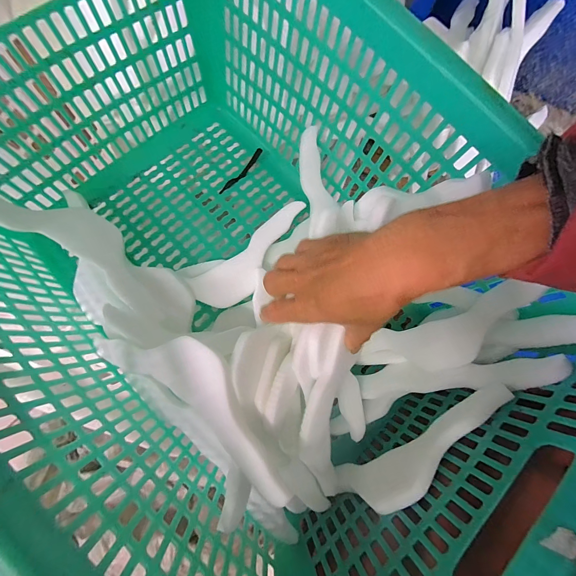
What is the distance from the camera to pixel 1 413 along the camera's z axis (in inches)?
7.40

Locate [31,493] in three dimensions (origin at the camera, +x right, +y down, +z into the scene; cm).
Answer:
(-14.2, 11.4, 16.5)

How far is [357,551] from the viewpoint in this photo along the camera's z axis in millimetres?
267

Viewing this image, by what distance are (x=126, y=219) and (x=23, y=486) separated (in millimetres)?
329

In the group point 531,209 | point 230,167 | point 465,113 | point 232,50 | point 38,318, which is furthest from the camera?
point 230,167

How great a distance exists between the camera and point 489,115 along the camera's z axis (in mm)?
224

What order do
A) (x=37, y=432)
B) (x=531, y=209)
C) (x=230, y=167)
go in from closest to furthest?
(x=531, y=209) < (x=37, y=432) < (x=230, y=167)

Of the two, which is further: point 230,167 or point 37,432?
point 230,167

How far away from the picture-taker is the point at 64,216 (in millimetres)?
330

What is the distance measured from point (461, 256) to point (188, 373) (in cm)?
24.9

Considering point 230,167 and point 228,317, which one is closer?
point 228,317

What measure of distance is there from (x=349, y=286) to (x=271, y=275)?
0.093m

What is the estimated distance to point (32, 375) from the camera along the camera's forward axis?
233 mm

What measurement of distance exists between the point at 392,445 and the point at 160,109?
524 millimetres

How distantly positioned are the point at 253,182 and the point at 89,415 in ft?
1.138

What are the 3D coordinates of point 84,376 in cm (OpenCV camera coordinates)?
(-19.6, 8.5, 28.9)

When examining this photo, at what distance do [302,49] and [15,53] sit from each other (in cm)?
26.3

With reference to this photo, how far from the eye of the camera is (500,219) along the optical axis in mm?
174

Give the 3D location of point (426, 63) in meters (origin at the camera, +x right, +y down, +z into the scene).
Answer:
(0.108, -0.175, 0.232)

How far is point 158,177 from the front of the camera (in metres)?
0.432

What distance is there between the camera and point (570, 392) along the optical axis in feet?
0.782

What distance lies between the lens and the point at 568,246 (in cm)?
15.2
